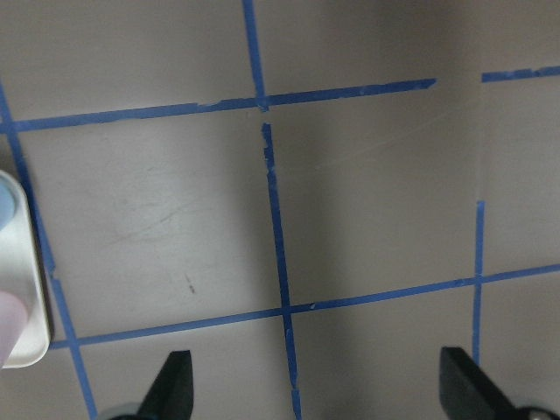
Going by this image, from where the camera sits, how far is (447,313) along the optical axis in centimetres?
51.1

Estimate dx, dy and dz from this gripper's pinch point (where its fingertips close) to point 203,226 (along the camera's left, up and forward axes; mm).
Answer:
(97, 42, 274)

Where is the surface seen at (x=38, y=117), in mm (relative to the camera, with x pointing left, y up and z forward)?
(230, 88, 381)

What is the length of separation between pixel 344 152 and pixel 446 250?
0.585 feet

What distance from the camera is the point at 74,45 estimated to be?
0.368 metres

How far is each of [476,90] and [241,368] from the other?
0.415 m

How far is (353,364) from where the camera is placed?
20.16 inches

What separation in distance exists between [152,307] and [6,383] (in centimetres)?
18.7

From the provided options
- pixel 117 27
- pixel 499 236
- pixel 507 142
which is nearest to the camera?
pixel 117 27

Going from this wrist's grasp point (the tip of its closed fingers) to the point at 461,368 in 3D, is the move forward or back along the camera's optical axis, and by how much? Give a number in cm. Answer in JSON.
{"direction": "back", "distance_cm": 3.2}

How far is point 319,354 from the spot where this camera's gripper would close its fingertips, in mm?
362

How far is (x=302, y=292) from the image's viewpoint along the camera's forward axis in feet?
1.553

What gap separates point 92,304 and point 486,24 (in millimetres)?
511

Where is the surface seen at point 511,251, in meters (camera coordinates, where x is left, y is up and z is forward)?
(-0.282, -0.049, 0.499)

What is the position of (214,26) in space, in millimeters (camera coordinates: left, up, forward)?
(64, 174, 381)

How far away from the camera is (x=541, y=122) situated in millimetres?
458

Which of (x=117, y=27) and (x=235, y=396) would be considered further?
(x=235, y=396)

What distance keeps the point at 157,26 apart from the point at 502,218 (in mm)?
433

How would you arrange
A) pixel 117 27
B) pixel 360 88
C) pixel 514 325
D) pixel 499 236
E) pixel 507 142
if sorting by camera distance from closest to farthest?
pixel 117 27
pixel 360 88
pixel 507 142
pixel 499 236
pixel 514 325

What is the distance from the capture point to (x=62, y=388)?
0.464m

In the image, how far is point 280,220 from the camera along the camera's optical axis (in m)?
0.445

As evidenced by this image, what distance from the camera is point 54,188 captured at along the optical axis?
0.401 m

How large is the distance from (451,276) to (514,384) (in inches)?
8.12

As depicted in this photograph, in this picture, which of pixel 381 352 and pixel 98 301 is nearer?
pixel 98 301

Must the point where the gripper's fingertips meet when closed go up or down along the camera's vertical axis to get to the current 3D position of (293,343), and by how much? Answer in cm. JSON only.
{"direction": "down", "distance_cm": 10.2}

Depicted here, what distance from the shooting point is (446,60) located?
422 mm

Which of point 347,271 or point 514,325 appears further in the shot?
point 514,325
